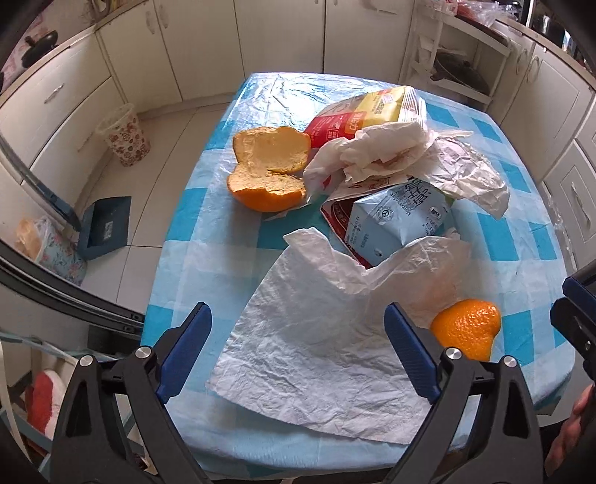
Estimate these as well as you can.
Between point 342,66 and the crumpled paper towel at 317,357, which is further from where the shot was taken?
point 342,66

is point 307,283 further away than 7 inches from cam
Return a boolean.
false

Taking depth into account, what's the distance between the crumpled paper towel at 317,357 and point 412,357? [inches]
3 inches

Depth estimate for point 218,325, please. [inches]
6 inches

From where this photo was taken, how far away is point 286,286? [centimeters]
13 centimeters

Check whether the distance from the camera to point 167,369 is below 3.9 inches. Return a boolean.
true

